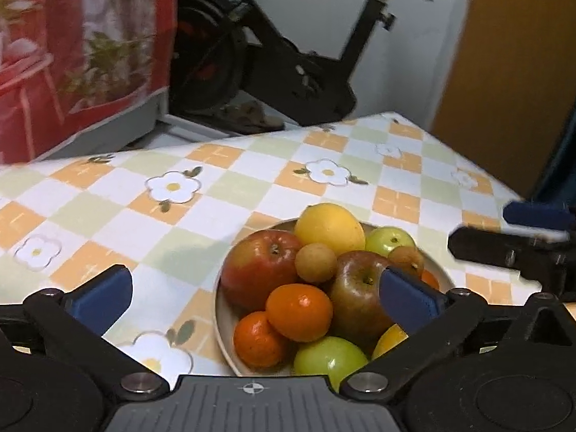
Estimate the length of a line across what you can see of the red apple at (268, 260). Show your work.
Actual size ≈ 6.1 cm
Opposite edges: (224, 296), (297, 238)
Size in the image = √((297 - 224)² + (296 - 238)²) = 93 px
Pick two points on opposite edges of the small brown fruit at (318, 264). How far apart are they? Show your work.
Actual size ≈ 2.5 cm
Opposite edges: (295, 264), (336, 264)
Size in the image = 336 - 295 = 41 px
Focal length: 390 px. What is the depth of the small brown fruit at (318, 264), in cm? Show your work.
Depth = focal length × actual size / size in the image = 390 × 2.5 / 41 = 23.8 cm
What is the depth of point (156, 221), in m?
0.332
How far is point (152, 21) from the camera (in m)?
1.093
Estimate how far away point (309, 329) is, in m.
0.201
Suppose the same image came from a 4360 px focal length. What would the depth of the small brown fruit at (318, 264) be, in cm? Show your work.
Depth = focal length × actual size / size in the image = 4360 × 2.5 / 41 = 265.9 cm
